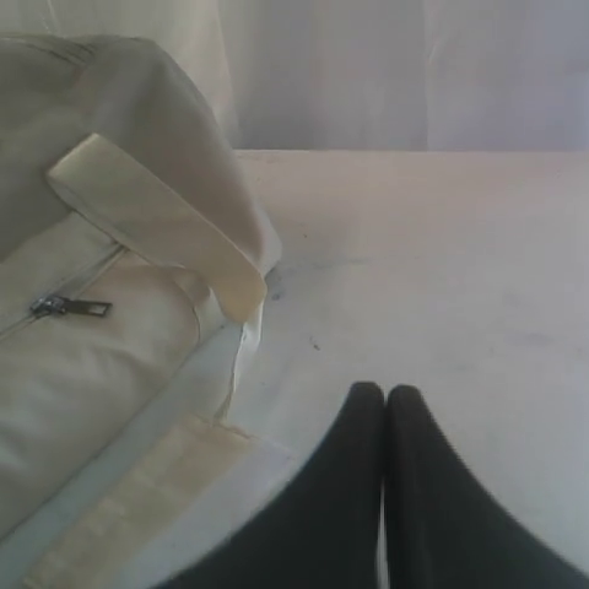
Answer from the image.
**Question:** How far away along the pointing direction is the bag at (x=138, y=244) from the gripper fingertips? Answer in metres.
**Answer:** ~0.258 metres

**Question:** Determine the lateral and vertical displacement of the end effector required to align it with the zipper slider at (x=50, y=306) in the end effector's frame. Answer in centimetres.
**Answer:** Left: 18.1 centimetres, down: 6.5 centimetres

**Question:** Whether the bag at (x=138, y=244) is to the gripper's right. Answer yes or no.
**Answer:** No

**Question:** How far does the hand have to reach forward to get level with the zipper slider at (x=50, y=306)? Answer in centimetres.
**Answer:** ~20.8 centimetres

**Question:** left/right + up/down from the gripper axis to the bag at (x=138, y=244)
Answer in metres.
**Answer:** Left: 0.150 metres, down: 0.046 metres

